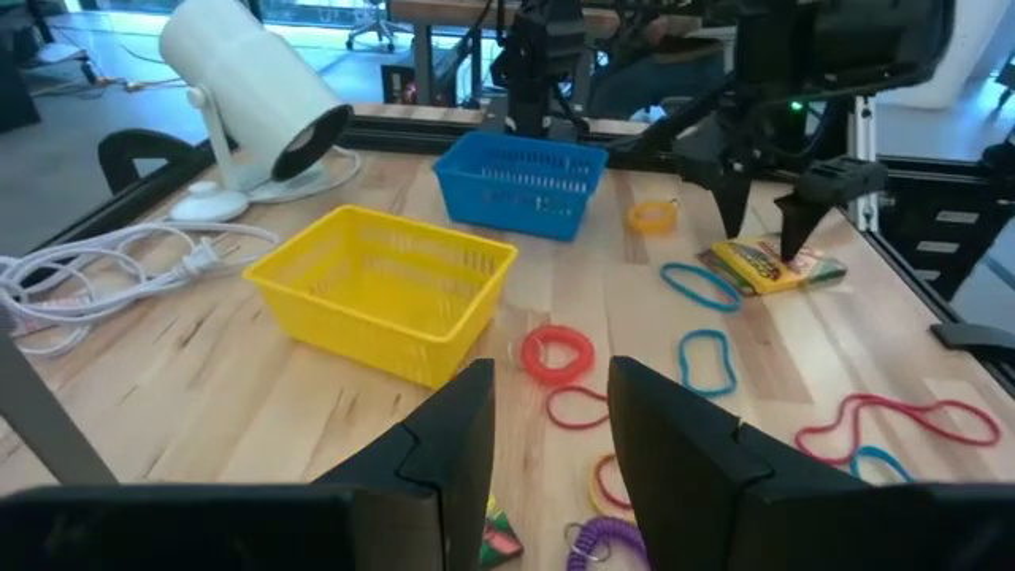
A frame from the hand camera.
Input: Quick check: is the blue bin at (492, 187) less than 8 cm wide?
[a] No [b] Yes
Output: a
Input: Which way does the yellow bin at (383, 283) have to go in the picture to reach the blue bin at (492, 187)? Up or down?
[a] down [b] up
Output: b
